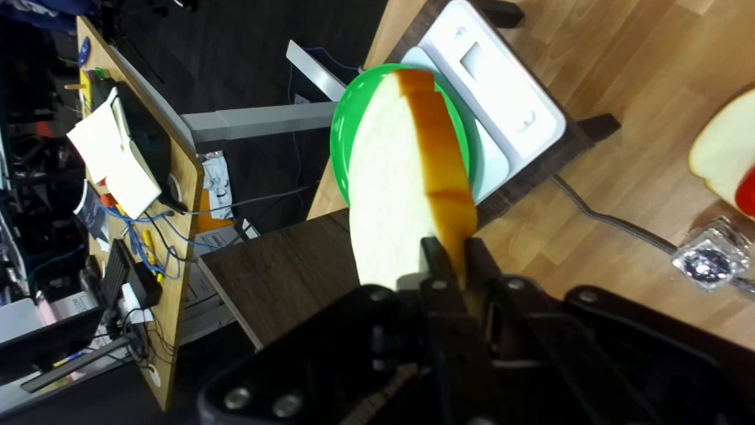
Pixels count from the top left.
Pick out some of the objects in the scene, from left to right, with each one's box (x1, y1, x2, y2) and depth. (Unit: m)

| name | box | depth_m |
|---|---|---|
| black monitor | [0, 307, 104, 385] | 1.468 |
| white paper | [67, 89, 122, 182] | 1.072 |
| wooden desk | [77, 18, 203, 410] | 1.048 |
| black keyboard | [100, 239, 132, 308] | 1.655 |
| white paper | [106, 152, 161, 218] | 1.074 |
| white paper | [120, 282, 153, 323] | 1.674 |
| green bowl | [330, 64, 470, 205] | 0.448 |
| white kitchen scale | [401, 0, 566, 204] | 0.356 |
| crumpled foil wrapper | [672, 217, 755, 295] | 0.356 |

